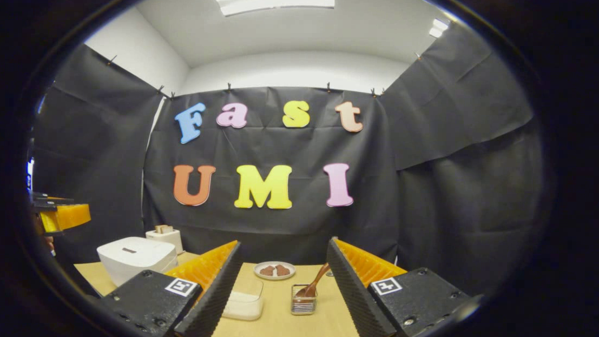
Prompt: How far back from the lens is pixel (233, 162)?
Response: It's roughly 110.0 centimeters from the lens.

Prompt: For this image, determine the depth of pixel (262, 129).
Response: Approximately 121.1 centimeters.

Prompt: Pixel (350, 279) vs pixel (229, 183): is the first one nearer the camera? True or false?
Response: true

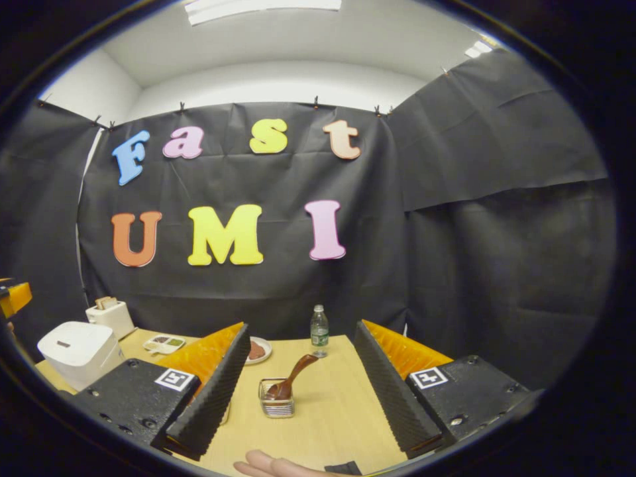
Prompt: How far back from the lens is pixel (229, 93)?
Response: It's roughly 106.3 centimeters from the lens.

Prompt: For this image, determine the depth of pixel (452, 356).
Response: Approximately 66.0 centimeters.

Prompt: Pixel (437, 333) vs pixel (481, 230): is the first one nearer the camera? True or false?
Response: false

